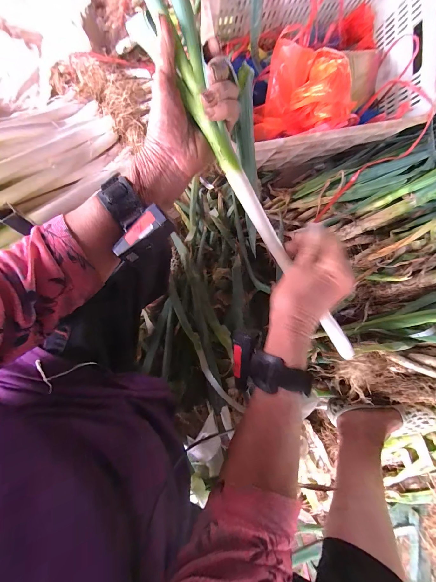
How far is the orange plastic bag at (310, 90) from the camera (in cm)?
60.6
